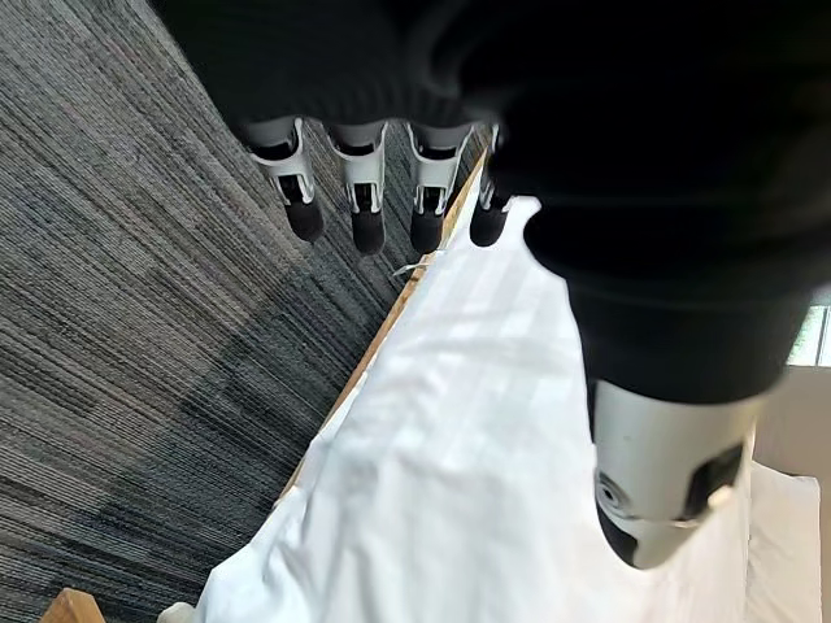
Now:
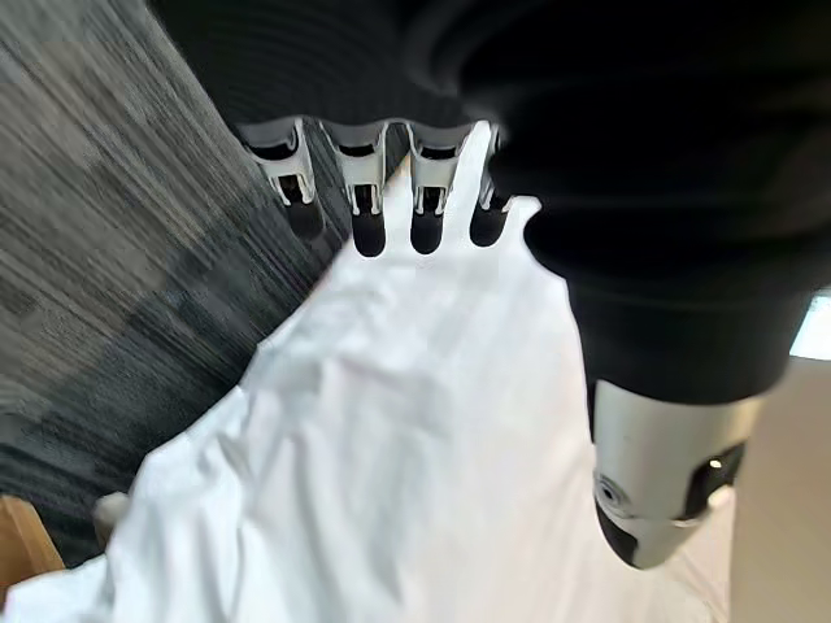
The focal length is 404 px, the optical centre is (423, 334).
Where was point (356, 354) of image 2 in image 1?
[413, 453]
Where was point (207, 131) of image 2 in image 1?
[248, 220]
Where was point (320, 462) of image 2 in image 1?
[385, 578]
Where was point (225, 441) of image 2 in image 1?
[286, 550]
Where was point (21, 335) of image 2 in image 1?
[82, 434]
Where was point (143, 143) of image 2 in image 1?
[191, 239]
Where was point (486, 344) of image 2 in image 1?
[550, 441]
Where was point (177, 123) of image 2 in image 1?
[221, 217]
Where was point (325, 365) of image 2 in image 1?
[381, 465]
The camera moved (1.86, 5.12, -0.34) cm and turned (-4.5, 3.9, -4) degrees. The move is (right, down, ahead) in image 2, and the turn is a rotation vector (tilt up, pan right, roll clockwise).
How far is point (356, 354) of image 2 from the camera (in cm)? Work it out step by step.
Same point in image 1: (413, 453)
Lens distortion: small
With the camera's turn undone = (413, 453) rotated by (4.5, -3.9, 4) degrees = (379, 418)
Parallax in y = 418 - 354 = 64 px
Pixels from centre = 418 - 334 = 84 px
Depth = (focal length × move down - pixels from centre × move ahead) / parallax = (404 × 5.12 - 84 × (-0.34)) / 64 = (2068.48 - (-28.56)) / 64 = 2097.04 / 64 = 32.8 cm
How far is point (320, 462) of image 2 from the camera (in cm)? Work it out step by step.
Same point in image 1: (385, 578)
Lens distortion: small
With the camera's turn undone = (385, 578) rotated by (4.5, -3.9, 4) degrees = (344, 535)
Parallax in y = 535 - 462 = 73 px
Pixels from centre = 535 - 334 = 201 px
Depth = (focal length × move down - pixels from centre × move ahead) / parallax = (404 × 5.12 - 201 × (-0.34)) / 73 = (2068.48 - (-68.34)) / 73 = 2136.82 / 73 = 29.3 cm
